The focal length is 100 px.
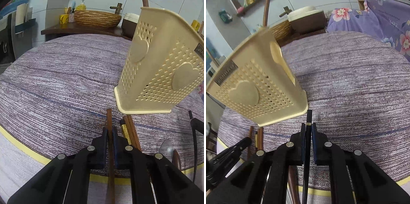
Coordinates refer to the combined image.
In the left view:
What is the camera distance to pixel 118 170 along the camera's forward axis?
0.329 ft

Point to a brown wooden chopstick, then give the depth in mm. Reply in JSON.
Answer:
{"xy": [109, 117], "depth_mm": 138}

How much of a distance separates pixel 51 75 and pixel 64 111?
9.6 cm

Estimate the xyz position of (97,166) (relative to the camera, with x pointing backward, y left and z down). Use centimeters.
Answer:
(-6.1, 0.5, 4.9)

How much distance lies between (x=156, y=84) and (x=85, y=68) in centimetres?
16.0

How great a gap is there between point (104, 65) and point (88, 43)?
0.158 metres

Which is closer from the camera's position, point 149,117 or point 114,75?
point 149,117

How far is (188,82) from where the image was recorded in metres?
0.095

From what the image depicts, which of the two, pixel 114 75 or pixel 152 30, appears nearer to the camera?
pixel 152 30

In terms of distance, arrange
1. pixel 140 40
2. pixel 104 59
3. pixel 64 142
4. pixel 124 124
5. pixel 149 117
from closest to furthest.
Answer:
pixel 140 40
pixel 64 142
pixel 124 124
pixel 149 117
pixel 104 59

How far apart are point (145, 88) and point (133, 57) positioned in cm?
4.2

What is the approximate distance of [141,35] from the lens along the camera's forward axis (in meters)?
0.082

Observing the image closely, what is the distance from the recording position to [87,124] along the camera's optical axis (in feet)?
0.438

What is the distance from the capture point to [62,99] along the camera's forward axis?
0.151m

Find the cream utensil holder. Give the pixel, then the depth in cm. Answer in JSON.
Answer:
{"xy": [164, 66], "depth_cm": 7.8}

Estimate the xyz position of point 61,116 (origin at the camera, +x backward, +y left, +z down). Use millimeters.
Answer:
(-132, 60, 21)

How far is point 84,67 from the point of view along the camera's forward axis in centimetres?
21.1

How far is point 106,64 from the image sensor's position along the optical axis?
0.234 metres

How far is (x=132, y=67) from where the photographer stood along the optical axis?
11.4 centimetres
